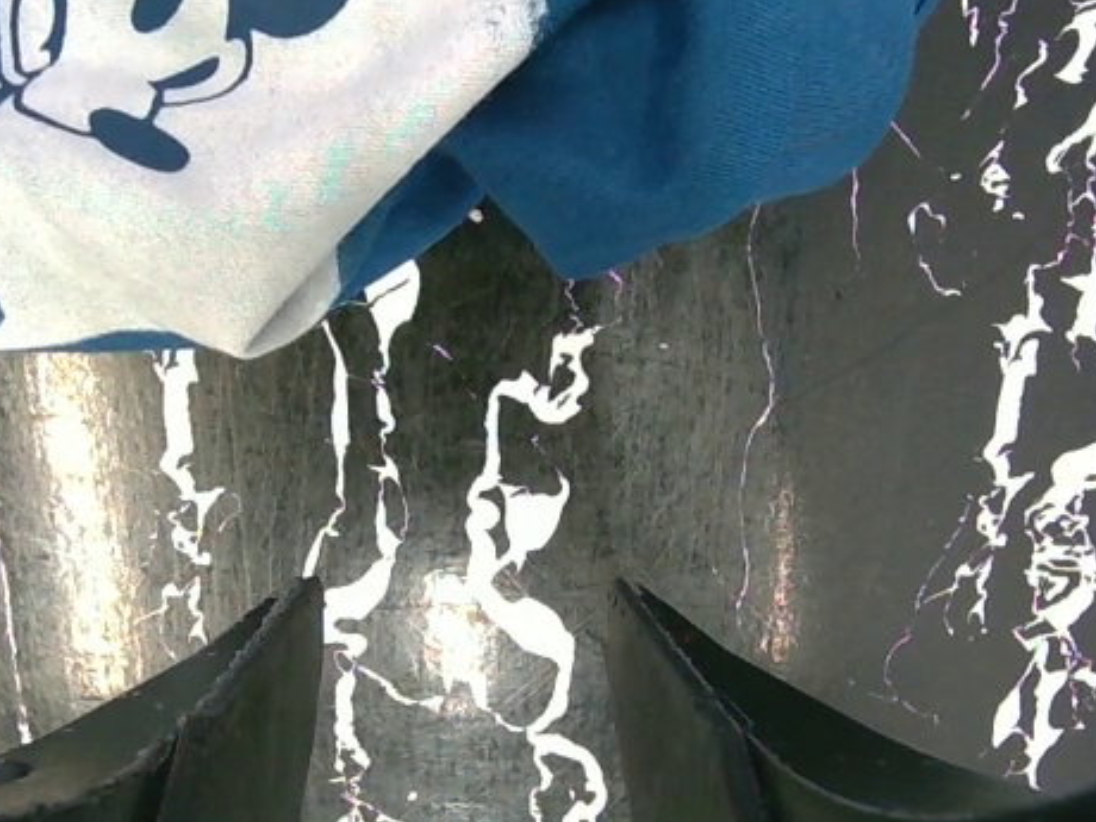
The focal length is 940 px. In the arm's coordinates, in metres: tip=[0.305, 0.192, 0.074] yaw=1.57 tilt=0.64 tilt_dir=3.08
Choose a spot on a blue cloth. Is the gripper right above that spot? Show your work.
Blue cloth: at (3, 125)
Spot straight below the gripper: (450, 500)
Gap right in the image ~ -0.064 m
Gap up in the image ~ 0.072 m
Image right, in the arm's axes = (cos(yaw), sin(yaw)) = (cos(1.57), sin(1.57)) = (0.001, 1.000)
Image up, in the arm's axes = (-sin(yaw), cos(yaw)) = (-1.000, 0.001)
Move = gap right * image right + gap up * image up = -0.064 * (0.001, 1.000) + 0.072 * (-1.000, 0.001) = (-0.072, -0.064) m
New position = tip + move = (0.305, 0.192) + (-0.072, -0.064) = (0.233, 0.128) m
Length of the move = sqrt((-0.072)**2 + (-0.064)**2) = 0.096 m
Lined up (within 0.02 m)? 0.096 >= 0.02, so no
